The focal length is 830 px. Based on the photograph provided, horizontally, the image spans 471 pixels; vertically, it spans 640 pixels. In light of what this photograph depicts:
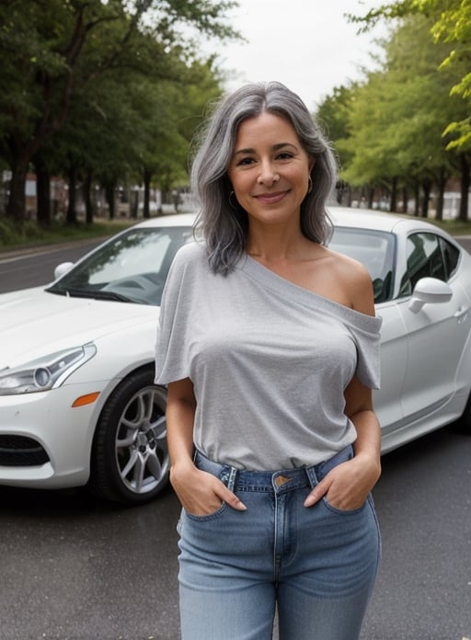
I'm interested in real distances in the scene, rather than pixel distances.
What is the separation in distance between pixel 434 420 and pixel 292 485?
3.74m

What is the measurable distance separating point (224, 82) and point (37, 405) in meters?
52.9

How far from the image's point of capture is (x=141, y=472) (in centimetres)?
443

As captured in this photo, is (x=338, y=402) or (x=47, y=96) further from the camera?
(x=47, y=96)

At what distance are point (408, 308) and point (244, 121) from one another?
327 centimetres

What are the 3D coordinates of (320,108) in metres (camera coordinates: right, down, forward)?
(7.98, -19.80, 78.00)

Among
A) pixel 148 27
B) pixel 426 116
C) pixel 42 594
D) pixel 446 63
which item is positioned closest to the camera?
pixel 42 594

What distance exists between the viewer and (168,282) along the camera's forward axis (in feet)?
6.49

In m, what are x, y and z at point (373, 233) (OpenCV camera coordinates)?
(0.86, -0.55, 5.22)

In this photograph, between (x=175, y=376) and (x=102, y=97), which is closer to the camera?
(x=175, y=376)

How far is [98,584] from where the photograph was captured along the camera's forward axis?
356 centimetres

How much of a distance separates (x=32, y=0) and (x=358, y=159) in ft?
89.1

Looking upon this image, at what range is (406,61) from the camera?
37.1m

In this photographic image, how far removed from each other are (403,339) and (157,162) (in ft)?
155

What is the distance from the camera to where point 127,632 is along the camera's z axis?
318cm

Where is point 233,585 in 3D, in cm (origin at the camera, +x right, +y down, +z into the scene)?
(0, 57, 179)

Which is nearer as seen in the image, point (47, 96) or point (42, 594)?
point (42, 594)

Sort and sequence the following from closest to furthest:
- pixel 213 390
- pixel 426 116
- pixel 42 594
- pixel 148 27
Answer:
pixel 213 390 < pixel 42 594 < pixel 148 27 < pixel 426 116

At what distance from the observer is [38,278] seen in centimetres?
1781

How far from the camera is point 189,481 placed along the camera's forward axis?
6.04ft

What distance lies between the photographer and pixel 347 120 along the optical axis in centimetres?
6431

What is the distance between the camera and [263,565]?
1.81 metres

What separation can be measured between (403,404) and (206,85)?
4807 cm
